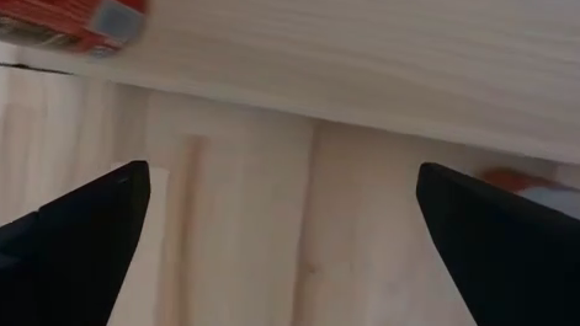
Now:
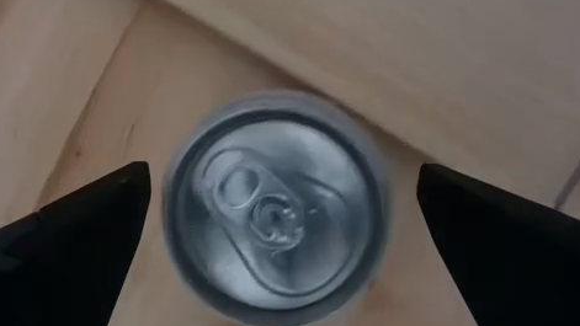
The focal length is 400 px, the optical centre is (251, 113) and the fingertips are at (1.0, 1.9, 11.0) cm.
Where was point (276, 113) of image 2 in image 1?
out of view
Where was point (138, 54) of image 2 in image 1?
[333, 177]
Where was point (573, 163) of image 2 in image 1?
out of view
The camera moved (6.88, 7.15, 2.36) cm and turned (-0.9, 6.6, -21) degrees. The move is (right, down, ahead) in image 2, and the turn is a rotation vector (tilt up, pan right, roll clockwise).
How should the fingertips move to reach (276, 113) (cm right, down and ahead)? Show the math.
Match in image 1: out of view, so can't triangulate
Depth by eye ≈ 9.0 cm
Right of the camera = (x − centre x) × depth / focal length = (276 − 251) × 9.0 / 400 = 0.6 cm
Down from the camera = (y − centre y) × depth / focal length = (113 − 113) × 9.0 / 400 = 0.0 cm
Offset = (right, down, depth) − fingertips = (0.6, 0.0, 9.0) − (1.0, 1.9, 11.0) = (-0.4, -1.9, -2.0) cm
Between the fingers? no
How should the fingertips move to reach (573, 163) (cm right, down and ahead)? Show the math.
Match in image 1: out of view, so can't triangulate
Depth by eye ≈ 16.3 cm
Right of the camera ≈ 13.3 cm
Down from the camera ≈ 2.0 cm
Offset = (right, down, depth) − fingertips = (13.3, 2.0, 16.3) − (1.0, 1.9, 11.0) = (12.3, 0.1, 5.3) cm
Between the fingers? no
